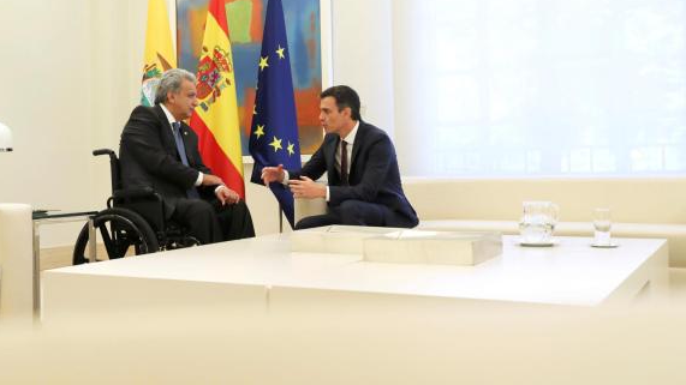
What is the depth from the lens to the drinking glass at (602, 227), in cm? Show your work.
Opposite edges: (601, 208), (602, 246)
True size parallel to the image plane ~ 12.2 cm
Size in pixels = sqrt((602 - 601)**2 + (246 - 208)**2) = 38 px
Focal length ~ 720 px
Distance = focal length * true size / size in pixels = 720 * 12.2 / 38 = 231.2 cm
